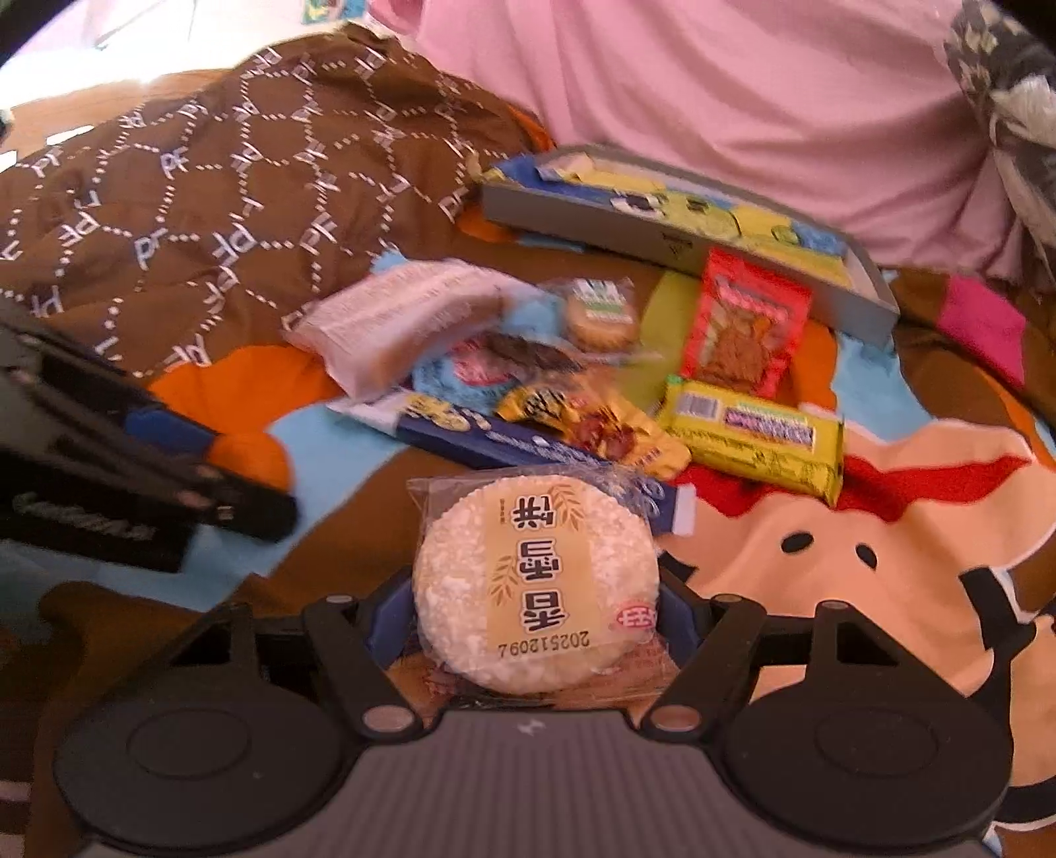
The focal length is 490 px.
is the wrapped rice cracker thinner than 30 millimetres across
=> no
